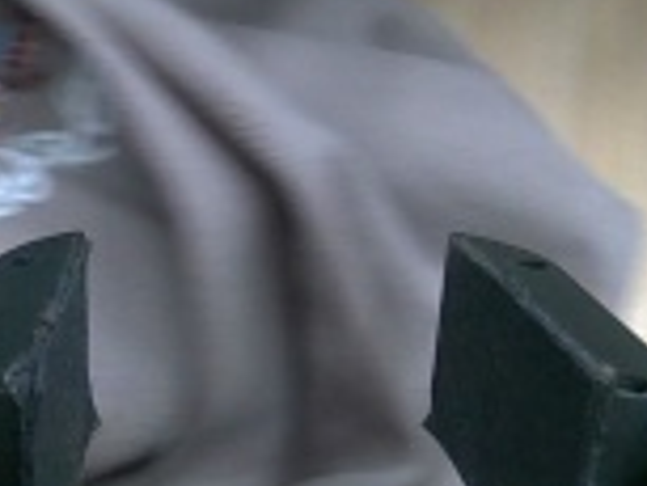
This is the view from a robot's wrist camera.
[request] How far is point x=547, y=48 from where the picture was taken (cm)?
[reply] The camera is 25.4 cm from point x=547, y=48.
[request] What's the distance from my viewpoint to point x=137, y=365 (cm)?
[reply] The camera is 13.9 cm from point x=137, y=365.
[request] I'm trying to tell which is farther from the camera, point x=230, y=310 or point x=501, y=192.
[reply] Point x=501, y=192.
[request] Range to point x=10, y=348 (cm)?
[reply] The depth is 7.2 cm.
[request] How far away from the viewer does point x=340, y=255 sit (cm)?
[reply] Estimated at 13.5 cm.
